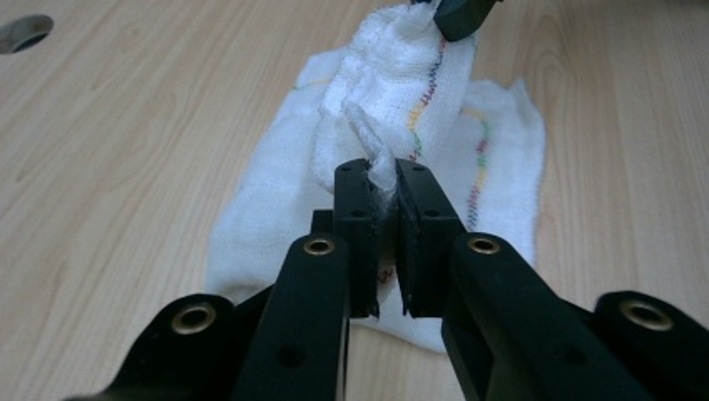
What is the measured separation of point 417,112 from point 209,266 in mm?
126

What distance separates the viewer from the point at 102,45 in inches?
10.81

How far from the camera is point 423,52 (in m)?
0.12

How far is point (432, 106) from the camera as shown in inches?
4.55

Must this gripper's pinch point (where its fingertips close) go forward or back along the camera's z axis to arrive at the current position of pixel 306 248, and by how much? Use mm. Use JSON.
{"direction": "back", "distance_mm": 39}

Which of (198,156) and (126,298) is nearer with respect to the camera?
(126,298)

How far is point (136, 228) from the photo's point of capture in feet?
0.63

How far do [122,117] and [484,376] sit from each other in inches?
10.12

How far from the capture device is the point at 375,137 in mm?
103

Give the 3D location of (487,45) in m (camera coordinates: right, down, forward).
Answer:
(0.089, -0.104, 0.242)

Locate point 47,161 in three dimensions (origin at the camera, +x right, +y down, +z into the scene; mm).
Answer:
(-188, -24, 221)

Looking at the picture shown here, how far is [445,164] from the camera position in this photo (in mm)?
196

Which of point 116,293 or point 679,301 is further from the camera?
point 116,293

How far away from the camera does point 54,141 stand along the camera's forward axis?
0.751 ft

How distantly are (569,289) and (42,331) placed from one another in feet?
0.80

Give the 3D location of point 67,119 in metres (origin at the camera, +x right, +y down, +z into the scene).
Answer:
(-0.189, -0.054, 0.237)

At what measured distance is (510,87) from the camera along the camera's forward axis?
222 mm

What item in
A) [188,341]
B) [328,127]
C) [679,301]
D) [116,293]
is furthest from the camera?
[116,293]

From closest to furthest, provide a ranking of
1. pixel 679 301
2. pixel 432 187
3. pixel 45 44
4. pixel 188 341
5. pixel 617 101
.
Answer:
1. pixel 188 341
2. pixel 432 187
3. pixel 679 301
4. pixel 617 101
5. pixel 45 44

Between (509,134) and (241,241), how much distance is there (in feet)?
0.51

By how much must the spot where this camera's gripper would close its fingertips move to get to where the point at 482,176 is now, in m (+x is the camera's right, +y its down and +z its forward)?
(0.058, -0.015, 0.080)

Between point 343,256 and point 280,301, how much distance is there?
1.6cm

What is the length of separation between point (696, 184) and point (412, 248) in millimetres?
188

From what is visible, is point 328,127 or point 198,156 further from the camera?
point 198,156

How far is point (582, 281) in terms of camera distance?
0.16 meters

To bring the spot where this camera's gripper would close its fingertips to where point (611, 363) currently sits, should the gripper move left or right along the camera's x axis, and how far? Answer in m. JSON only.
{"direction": "right", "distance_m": 0.024}

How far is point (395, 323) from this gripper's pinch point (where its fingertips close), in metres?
0.07
